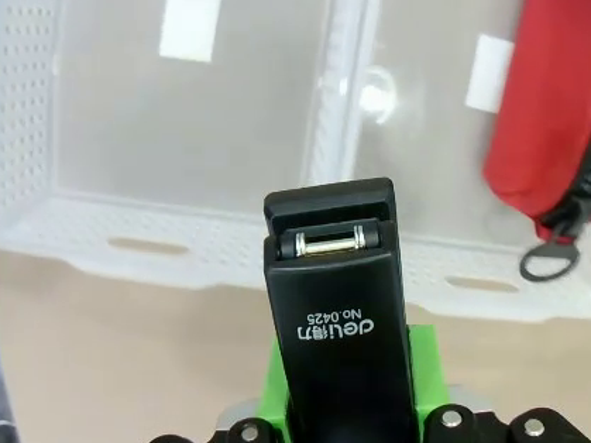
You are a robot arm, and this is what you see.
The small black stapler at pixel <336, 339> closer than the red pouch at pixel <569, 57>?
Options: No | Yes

Yes

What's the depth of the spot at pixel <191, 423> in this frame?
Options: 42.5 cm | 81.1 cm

42.5 cm

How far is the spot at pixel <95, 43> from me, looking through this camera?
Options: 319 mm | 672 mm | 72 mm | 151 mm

319 mm

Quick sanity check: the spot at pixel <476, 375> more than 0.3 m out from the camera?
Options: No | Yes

Yes

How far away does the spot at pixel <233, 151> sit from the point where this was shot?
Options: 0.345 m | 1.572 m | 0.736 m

0.345 m

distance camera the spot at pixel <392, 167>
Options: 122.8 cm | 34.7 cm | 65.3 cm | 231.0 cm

34.7 cm

